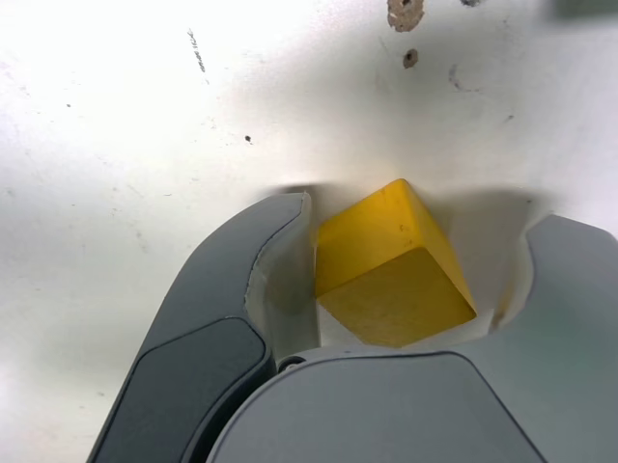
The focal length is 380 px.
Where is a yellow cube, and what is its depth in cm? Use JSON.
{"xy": [389, 279], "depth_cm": 11.7}
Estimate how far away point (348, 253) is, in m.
0.128
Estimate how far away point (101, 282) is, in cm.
18.4
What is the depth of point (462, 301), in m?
0.122
